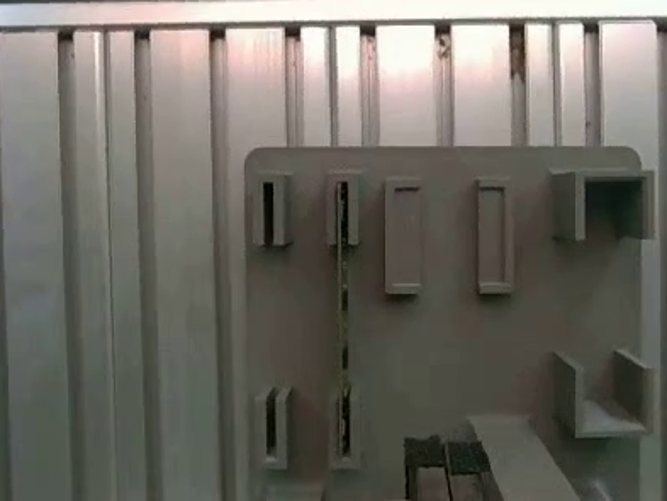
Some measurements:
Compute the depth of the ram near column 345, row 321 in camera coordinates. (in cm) 35.0 cm
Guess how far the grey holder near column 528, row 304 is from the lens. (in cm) 34.5 cm
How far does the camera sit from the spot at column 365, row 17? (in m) 0.348 m
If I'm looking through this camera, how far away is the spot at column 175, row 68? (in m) 0.359 m
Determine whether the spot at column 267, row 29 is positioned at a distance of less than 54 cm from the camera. yes
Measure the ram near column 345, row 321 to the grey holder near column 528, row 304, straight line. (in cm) 9.6 cm
